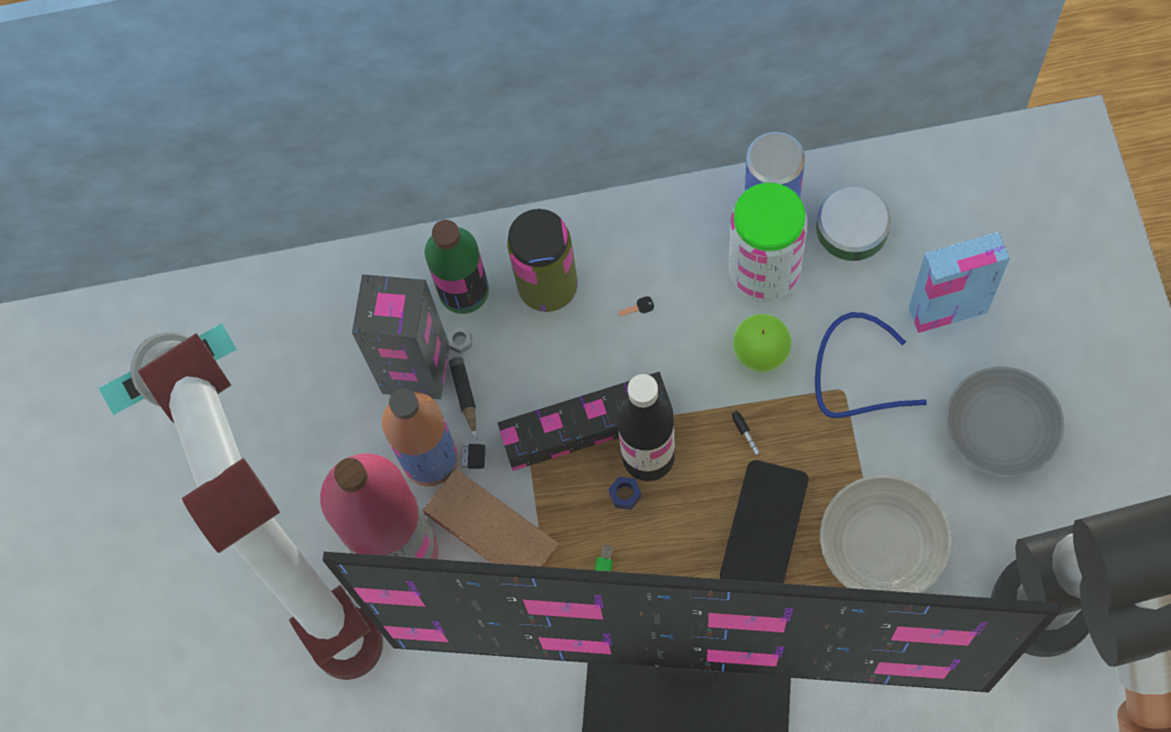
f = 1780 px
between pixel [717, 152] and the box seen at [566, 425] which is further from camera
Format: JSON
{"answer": "pixel [717, 152]"}
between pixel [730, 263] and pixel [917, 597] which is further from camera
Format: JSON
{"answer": "pixel [730, 263]"}
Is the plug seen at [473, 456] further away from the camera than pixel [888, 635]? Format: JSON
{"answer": true}
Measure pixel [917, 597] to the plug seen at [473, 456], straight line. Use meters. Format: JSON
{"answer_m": 0.71}
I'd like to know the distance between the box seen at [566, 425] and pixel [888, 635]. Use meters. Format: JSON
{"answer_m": 0.54}
